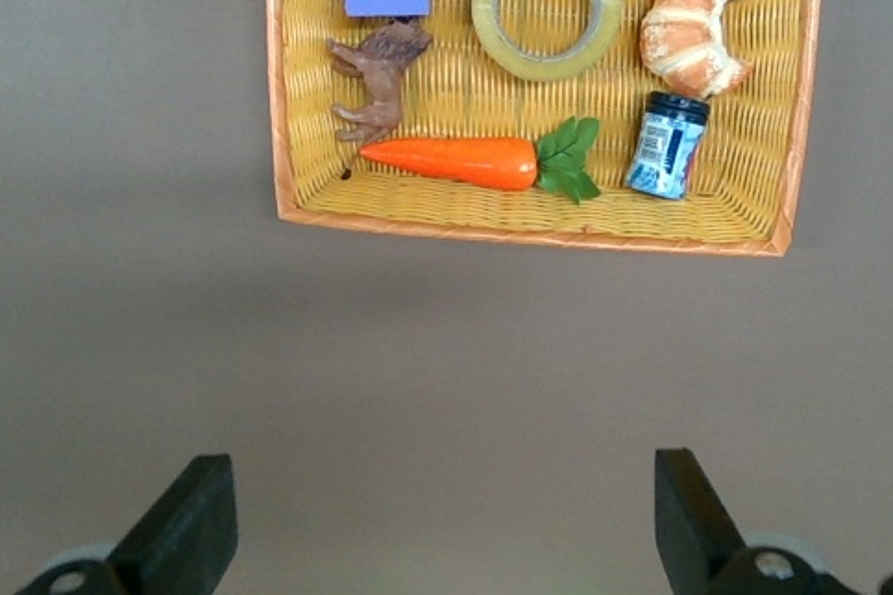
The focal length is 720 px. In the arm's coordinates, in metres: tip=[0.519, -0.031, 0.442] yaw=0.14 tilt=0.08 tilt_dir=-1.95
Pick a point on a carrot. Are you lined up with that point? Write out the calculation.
Carrot: at (503, 163)
Where the gripper would land: (495, 182)
Gap right in the picture: about 0.006 m
Gap up in the picture: about 0.015 m
Picture right, in the arm's axes = (cos(yaw), sin(yaw)) = (cos(0.14), sin(0.14)) = (0.990, 0.140)
Picture up, in the arm's axes = (-sin(yaw), cos(yaw)) = (-0.140, 0.990)
Move = gap right * picture right + gap up * picture up = 0.006 * (0.990, 0.140) + 0.015 * (-0.140, 0.990) = (0.004, 0.016) m
Target = tip + move = (0.519, -0.031) + (0.004, 0.016) = (0.523, -0.015) m
Distance to move = sqrt(0.004^2 + 0.016^2) = 0.016 m
Lined up (within 0.02 m)? 0.016 < 0.02, so yes
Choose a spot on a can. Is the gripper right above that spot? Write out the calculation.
Can: at (672, 121)
Where the gripper would land: (495, 182)
Gap right in the picture: about 0.135 m
Gap up in the picture: about 0.049 m
Picture right, in the arm's axes = (cos(yaw), sin(yaw)) = (cos(0.14), sin(0.14)) = (0.990, 0.140)
Picture up, in the arm's axes = (-sin(yaw), cos(yaw)) = (-0.140, 0.990)
Move = gap right * picture right + gap up * picture up = 0.135 * (0.990, 0.140) + 0.049 * (-0.140, 0.990) = (0.127, 0.067) m
Target = tip + move = (0.519, -0.031) + (0.127, 0.067) = (0.646, 0.036) m
Distance to move = sqrt(0.127^2 + 0.067^2) = 0.144 m
Lined up (within 0.02 m)? 0.144 >= 0.02, so no
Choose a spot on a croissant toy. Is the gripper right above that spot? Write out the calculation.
Croissant toy: at (681, 43)
Where the gripper would land: (495, 182)
Gap right in the picture: about 0.139 m
Gap up in the picture: about 0.106 m
Picture right, in the arm's axes = (cos(yaw), sin(yaw)) = (cos(0.14), sin(0.14)) = (0.990, 0.140)
Picture up, in the arm's axes = (-sin(yaw), cos(yaw)) = (-0.140, 0.990)
Move = gap right * picture right + gap up * picture up = 0.139 * (0.990, 0.140) + 0.106 * (-0.140, 0.990) = (0.123, 0.124) m
Target = tip + move = (0.519, -0.031) + (0.123, 0.124) = (0.642, 0.093) m
Distance to move = sqrt(0.123^2 + 0.124^2) = 0.175 m
Lined up (within 0.02 m)? 0.175 >= 0.02, so no
